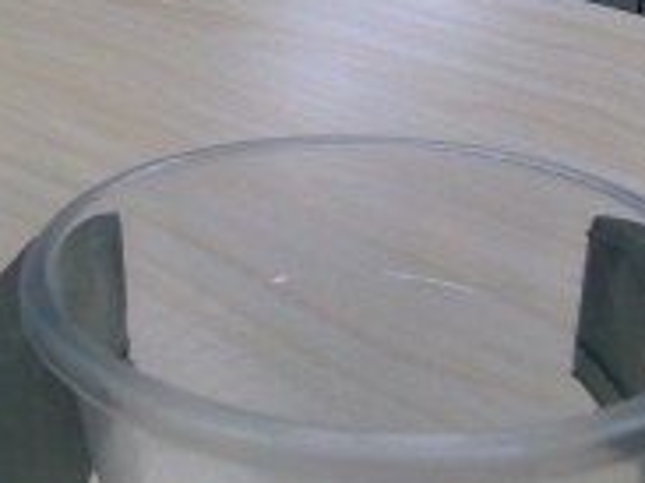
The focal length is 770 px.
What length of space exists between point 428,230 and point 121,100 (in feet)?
0.719

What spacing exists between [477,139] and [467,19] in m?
0.090

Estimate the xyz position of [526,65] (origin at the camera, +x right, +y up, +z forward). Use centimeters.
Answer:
(8.9, 7.8, 33.9)

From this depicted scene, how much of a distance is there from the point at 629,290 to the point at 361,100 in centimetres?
22.7

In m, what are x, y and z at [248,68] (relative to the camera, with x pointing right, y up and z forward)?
(-0.033, 0.077, 0.337)

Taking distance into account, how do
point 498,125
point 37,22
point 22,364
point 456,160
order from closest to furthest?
point 22,364 < point 456,160 < point 498,125 < point 37,22

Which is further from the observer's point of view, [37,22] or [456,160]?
[37,22]

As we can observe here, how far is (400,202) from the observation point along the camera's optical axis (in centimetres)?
13.6

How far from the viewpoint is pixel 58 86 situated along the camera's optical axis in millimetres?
329

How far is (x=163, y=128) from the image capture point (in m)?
0.308

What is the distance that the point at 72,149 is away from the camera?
0.299 meters

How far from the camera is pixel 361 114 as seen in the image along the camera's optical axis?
31.4 cm

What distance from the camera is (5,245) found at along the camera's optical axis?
26.4 centimetres

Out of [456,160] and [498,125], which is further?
[498,125]

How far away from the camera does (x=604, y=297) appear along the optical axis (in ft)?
0.368

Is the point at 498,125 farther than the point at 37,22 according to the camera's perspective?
No

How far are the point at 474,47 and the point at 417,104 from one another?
5.1 centimetres

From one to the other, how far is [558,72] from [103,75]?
199 mm

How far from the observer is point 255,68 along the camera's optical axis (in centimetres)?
33.7

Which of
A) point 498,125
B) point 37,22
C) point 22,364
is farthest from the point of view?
point 37,22

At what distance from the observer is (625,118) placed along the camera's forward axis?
0.312m

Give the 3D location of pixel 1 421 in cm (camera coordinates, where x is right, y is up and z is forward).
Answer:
(-3.1, -1.7, 7.3)

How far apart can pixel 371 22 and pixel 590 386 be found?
275mm
